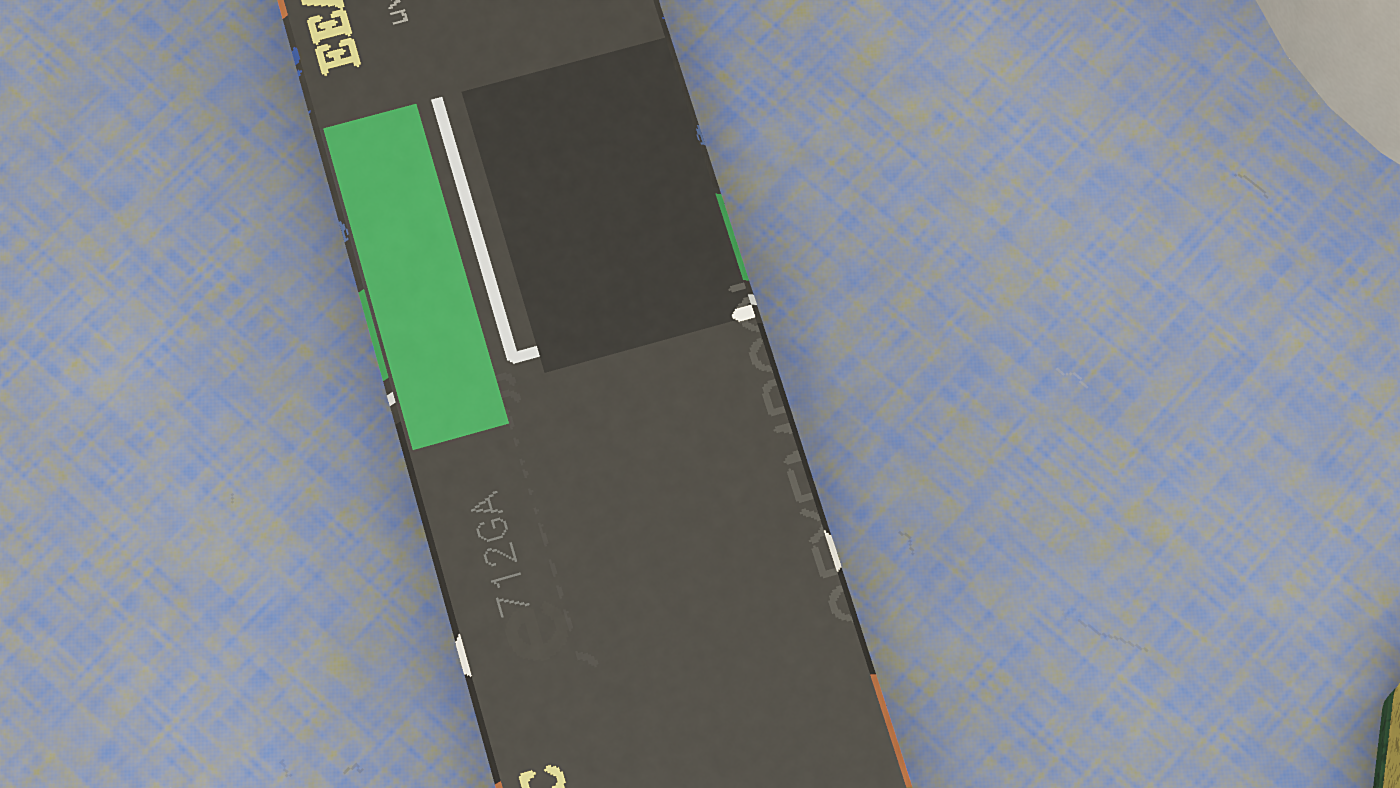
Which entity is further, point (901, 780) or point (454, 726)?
point (454, 726)

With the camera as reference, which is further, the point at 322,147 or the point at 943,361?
the point at 943,361

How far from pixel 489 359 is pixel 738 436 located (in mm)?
33

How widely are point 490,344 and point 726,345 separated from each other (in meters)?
0.03

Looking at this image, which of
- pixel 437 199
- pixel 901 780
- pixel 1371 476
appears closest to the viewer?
pixel 901 780

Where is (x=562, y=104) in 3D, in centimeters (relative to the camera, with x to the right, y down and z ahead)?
(-1.8, -3.7, 39.9)

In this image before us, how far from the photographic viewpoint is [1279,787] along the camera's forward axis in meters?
0.41

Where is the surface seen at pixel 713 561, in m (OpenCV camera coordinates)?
(0.002, 0.021, 0.378)

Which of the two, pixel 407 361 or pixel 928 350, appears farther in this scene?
pixel 928 350

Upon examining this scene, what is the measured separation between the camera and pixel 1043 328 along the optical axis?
0.43m

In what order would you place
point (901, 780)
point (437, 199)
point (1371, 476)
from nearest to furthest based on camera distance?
1. point (901, 780)
2. point (437, 199)
3. point (1371, 476)

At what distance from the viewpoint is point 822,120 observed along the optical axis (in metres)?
0.44

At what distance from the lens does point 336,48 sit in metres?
0.40

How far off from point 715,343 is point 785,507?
0.92 inches

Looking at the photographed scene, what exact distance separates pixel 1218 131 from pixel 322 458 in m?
0.14

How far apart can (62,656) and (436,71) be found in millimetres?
94

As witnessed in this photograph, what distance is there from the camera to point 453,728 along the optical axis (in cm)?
41.0

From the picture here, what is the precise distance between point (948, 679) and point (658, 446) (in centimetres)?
5.8

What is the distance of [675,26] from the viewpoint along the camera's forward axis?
0.44 metres

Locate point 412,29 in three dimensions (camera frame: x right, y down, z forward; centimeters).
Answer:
(-3.8, -4.8, 40.2)

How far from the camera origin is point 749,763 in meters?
0.37

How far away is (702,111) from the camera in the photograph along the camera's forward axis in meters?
0.44

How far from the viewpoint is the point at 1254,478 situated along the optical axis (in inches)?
16.61
